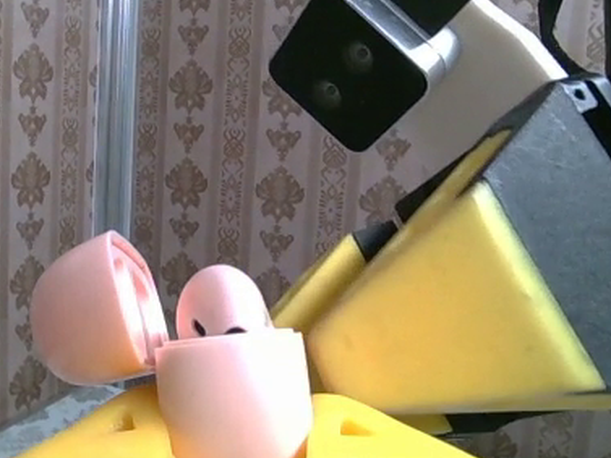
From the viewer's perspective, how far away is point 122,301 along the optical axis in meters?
0.078

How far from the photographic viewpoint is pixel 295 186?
32.18 inches

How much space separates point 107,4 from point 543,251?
86.7 centimetres

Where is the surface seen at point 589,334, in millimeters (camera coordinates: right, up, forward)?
(42, -15, 100)

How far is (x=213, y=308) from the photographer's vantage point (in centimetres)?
8.4

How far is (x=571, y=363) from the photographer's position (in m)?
0.097

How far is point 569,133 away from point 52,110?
779mm

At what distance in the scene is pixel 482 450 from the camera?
0.781m

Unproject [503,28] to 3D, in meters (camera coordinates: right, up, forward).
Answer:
(0.051, 0.053, 0.170)

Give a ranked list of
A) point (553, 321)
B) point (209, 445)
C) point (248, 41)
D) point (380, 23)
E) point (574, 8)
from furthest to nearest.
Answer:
point (248, 41)
point (574, 8)
point (380, 23)
point (553, 321)
point (209, 445)

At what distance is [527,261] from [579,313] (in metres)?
0.011

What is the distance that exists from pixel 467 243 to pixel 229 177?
2.496 ft

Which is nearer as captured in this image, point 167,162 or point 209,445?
point 209,445

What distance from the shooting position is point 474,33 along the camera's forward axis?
0.174 metres

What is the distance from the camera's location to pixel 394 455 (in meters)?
0.075

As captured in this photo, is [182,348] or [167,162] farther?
[167,162]

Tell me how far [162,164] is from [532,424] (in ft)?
1.863

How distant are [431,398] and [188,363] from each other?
0.045 meters

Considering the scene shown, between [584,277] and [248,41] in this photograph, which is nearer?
[584,277]

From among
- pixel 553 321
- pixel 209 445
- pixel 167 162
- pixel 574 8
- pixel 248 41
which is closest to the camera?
pixel 209 445

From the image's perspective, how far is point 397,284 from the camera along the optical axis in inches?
4.15

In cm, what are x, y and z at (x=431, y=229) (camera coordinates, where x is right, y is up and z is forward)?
(2.0, 0.0, 10.5)

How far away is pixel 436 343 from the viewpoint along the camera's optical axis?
0.339 feet
